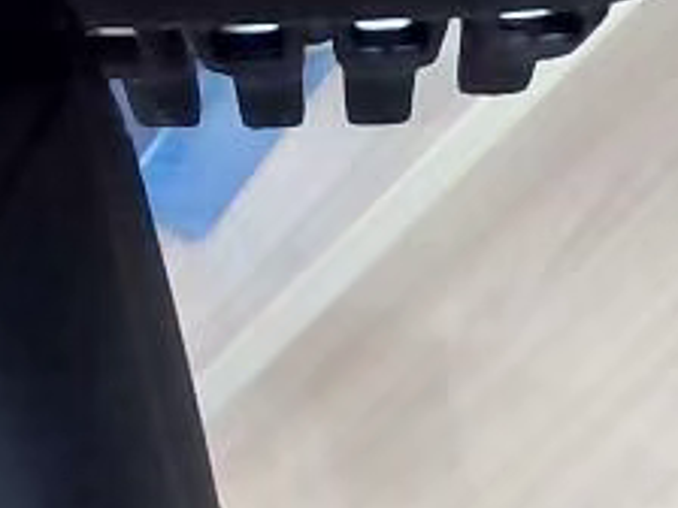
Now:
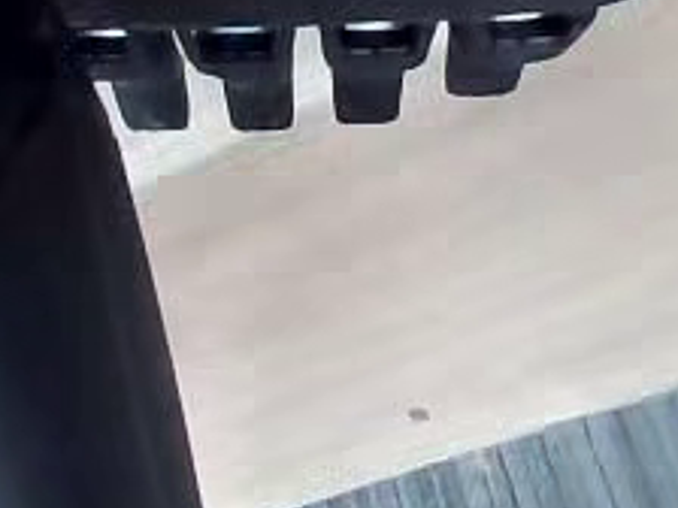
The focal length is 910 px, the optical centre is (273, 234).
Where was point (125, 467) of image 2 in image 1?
on the gripper
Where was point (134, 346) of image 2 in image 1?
on the gripper
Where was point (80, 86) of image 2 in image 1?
on the gripper
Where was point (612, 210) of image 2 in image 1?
out of view
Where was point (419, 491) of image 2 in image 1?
out of view
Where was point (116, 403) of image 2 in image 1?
on the gripper
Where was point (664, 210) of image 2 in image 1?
out of view
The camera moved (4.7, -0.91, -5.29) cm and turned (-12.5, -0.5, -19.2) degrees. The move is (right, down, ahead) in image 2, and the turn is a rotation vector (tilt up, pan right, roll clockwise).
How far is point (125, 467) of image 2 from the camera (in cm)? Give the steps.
In image 1: it moves with the camera, so can't triangulate
Depth: about 6.0 cm
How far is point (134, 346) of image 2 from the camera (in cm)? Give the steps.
In image 1: it moves with the camera, so can't triangulate
Depth: about 6.5 cm
